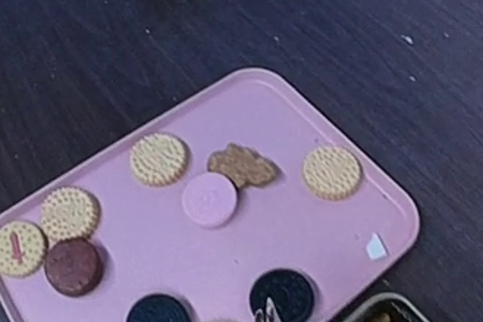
Moving the tan cookie near (19, 244) over to the edge-on pink cookie near (209, 200) requires a horizontal shift in the frame to the right.
With respect to the tan cookie near (19, 244), the pink tray near (156, 252) is positioned to the right in the frame.
In this photo, the way the pink tray near (156, 252) must go, left or right, to reach the brown cookie near (241, 163) is right.
